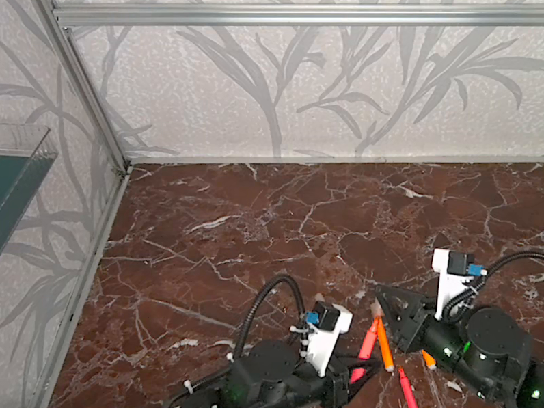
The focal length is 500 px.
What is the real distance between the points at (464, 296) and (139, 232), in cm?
76.1
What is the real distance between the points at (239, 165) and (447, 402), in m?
0.72
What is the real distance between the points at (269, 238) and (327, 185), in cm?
19.7
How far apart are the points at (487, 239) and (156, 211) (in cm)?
74.2
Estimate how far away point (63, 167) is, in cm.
104.4
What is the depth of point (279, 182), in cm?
120.8
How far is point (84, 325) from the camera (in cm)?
96.3
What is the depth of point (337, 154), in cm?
127.2
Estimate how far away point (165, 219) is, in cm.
112.8
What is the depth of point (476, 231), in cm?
110.9
